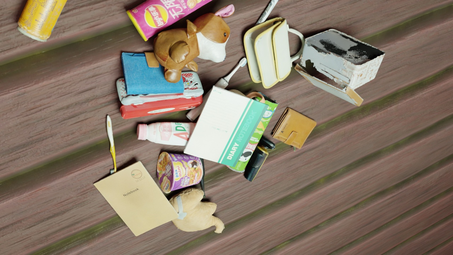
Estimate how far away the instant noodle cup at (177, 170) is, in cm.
90.4
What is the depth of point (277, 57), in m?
0.830
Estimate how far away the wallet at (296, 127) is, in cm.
104.3
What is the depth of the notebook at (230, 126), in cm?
82.7
